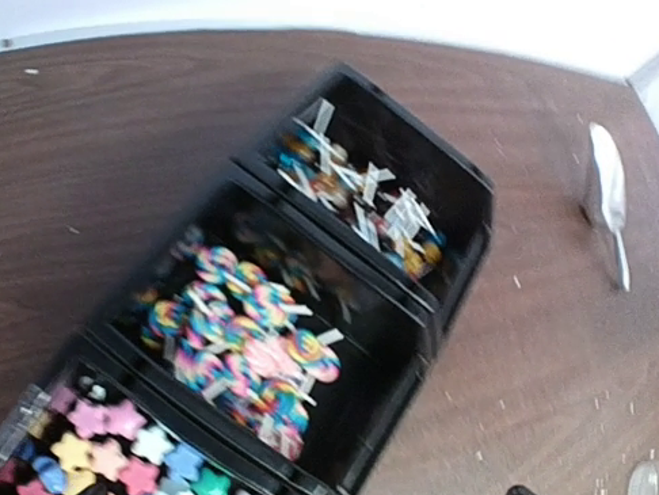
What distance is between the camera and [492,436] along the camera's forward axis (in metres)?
0.327

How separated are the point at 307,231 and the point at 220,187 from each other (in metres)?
0.052

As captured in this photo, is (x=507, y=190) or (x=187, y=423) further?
(x=507, y=190)

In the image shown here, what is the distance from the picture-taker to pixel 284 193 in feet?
0.816

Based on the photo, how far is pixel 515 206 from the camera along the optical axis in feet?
1.407

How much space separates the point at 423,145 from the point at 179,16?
263 mm

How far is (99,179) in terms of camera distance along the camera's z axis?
296 mm

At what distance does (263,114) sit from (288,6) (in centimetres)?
14.4

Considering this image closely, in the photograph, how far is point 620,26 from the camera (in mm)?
558

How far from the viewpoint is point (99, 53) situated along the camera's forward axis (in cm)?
33.5

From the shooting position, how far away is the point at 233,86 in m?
0.366

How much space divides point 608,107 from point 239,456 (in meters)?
0.704

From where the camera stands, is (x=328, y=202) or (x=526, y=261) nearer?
(x=328, y=202)

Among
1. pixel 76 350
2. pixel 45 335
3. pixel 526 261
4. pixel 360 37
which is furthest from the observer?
pixel 360 37

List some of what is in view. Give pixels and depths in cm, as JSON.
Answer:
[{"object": "swirls", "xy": [243, 337], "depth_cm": 27.3}, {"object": "sticks", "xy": [365, 193], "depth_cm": 34.5}, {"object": "stars", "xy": [148, 479], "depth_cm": 22.2}]

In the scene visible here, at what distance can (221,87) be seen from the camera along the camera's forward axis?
0.361 meters

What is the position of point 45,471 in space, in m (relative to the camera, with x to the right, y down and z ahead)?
(-0.161, 0.125, 0.202)

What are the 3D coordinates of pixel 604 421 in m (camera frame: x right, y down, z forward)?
(0.276, 0.166, 0.376)
